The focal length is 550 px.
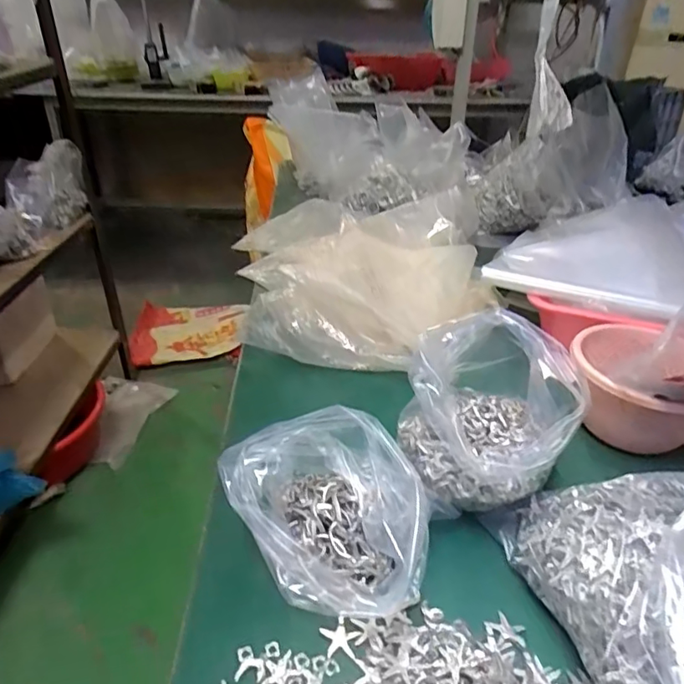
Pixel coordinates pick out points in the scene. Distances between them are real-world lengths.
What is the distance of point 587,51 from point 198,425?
1356mm

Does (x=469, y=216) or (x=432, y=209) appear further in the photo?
(x=469, y=216)

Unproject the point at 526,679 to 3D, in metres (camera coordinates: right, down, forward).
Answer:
(0.120, 0.220, 0.357)

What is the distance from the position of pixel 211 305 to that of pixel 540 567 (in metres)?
1.80

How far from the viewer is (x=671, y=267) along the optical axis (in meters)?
0.67

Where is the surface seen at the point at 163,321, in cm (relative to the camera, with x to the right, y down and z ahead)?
(-64.7, -7.4, 198.3)

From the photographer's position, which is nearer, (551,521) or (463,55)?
(551,521)

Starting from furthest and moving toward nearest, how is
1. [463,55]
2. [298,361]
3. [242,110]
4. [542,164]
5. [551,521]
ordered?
[242,110]
[463,55]
[542,164]
[298,361]
[551,521]

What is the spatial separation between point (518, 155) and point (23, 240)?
0.99m

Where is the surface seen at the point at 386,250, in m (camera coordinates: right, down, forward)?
(0.069, -0.141, 0.845)

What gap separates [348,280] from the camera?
0.64m

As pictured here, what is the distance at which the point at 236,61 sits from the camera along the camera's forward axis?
1633 mm

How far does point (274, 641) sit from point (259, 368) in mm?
330

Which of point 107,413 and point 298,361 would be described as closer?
point 298,361

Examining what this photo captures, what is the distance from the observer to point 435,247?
83.3cm

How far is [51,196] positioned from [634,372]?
123.5cm

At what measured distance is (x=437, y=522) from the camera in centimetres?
46.5

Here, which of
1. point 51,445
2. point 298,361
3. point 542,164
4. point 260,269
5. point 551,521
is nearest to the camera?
point 551,521

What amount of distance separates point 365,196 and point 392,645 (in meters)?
0.81

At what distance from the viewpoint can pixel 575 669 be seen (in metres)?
0.37

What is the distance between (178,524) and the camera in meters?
1.32

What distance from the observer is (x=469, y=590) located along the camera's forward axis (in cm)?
42.0

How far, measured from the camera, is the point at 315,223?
103.1 cm
